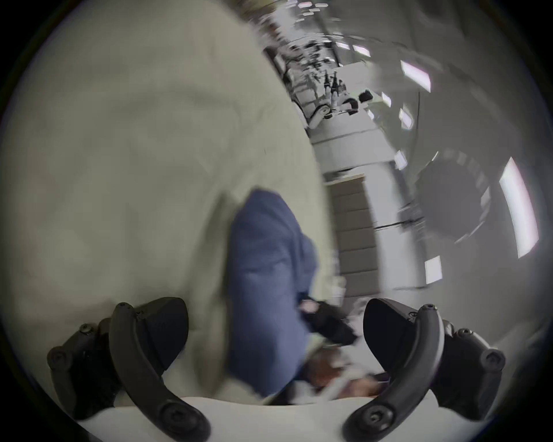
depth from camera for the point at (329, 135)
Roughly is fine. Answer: Approx. 3352 millimetres.
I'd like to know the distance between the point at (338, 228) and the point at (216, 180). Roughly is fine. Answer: Approx. 1192 millimetres.
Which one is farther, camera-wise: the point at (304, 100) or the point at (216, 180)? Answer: The point at (304, 100).
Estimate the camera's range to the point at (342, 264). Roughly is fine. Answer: Approx. 1068 millimetres.
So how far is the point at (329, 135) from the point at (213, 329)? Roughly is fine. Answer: Approx. 4071 millimetres.
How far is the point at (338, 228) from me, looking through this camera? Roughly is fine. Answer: Approx. 1204 millimetres.
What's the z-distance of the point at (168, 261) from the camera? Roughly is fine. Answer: Approx. 85 millimetres.
